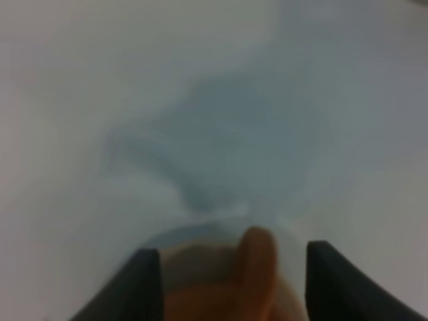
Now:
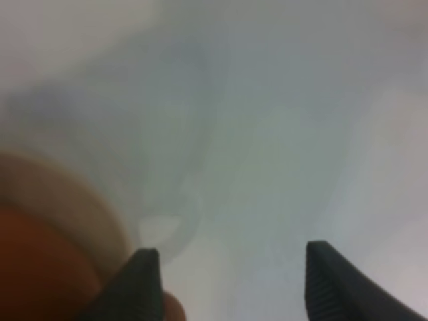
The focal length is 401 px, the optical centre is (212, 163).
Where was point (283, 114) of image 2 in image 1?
out of view
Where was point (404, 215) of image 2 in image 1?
out of view
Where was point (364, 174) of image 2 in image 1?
out of view
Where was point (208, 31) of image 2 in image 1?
[408, 170]
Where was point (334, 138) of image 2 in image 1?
out of view
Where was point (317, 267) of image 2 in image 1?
on the gripper
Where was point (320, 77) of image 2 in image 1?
out of view
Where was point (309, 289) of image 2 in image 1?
on the gripper
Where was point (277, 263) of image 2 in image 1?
out of view
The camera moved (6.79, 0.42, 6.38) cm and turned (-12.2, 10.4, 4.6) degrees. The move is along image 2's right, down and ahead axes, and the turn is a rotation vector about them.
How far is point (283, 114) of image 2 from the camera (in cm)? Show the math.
In image 1: out of view, so can't triangulate
Estimated depth ≈ 19.6 cm
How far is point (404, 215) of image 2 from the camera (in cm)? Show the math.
In image 1: out of view, so can't triangulate
Estimated depth ≈ 22.3 cm
